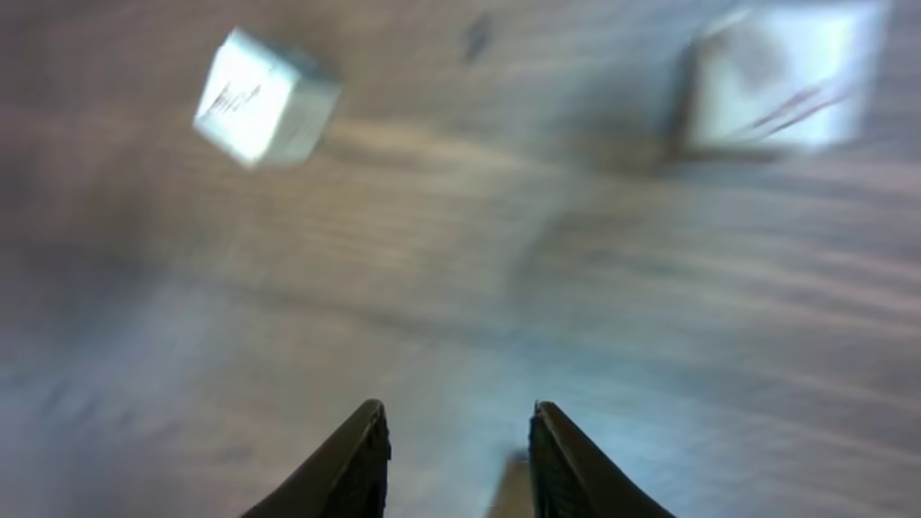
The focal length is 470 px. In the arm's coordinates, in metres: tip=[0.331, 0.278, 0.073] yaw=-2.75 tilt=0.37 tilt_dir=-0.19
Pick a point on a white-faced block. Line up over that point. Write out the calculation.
White-faced block: pixel (269, 95)
Where the gripper would land: (525, 307)
Error right in the image: about -0.081 m
Error up in the image: about 0.072 m
Image right, in the arm's axes = (cos(yaw), sin(yaw)) = (cos(-2.75), sin(-2.75)) = (-0.924, -0.382)
Image up, in the arm's axes = (-sin(yaw), cos(yaw)) = (0.382, -0.924)
Move = error right * image right + error up * image up = -0.081 * (-0.924, -0.382) + 0.072 * (0.382, -0.924) = (0.102, -0.036) m
Goal = tip + move = (0.331, 0.278) + (0.102, -0.036) = (0.433, 0.242) m
Distance to move = sqrt(0.102^2 + (-0.036)^2) = 0.108 m
Lined up before the move (within 0.02 m)? 0.108 >= 0.02, so no
